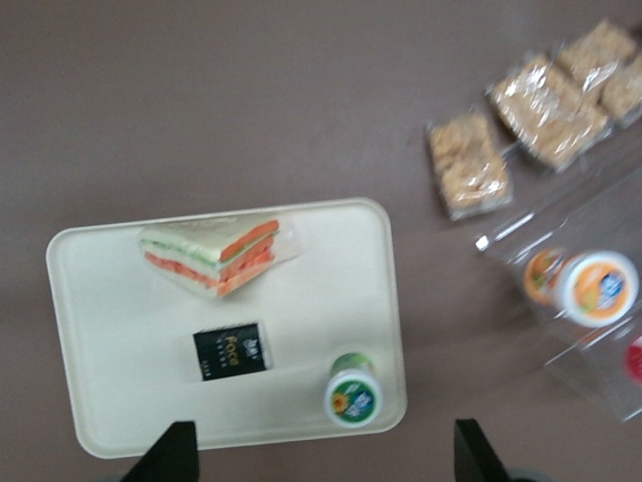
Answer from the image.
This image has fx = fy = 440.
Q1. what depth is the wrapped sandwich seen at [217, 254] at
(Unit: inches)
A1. The camera is 15.4in from the wrapped sandwich seen at [217, 254].

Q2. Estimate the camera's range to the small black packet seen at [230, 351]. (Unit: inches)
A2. 18.7in.

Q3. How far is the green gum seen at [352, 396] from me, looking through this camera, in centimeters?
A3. Close to 41.7cm.

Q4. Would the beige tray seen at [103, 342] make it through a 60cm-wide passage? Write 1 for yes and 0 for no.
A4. 1

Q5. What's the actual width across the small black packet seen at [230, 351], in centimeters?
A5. It's about 7.1cm across.

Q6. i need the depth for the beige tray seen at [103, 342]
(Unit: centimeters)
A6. Looks like 50.2cm.

